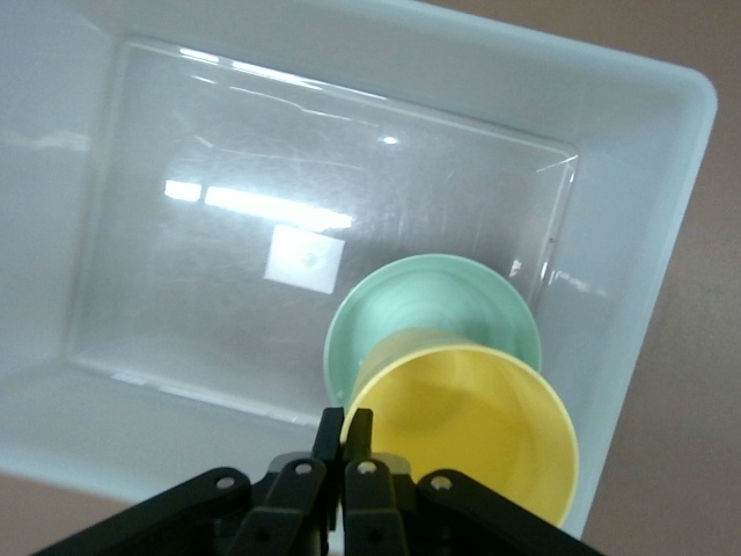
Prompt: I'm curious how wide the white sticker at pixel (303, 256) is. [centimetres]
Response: 4.6

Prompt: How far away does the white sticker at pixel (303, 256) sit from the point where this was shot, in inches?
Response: 11.5

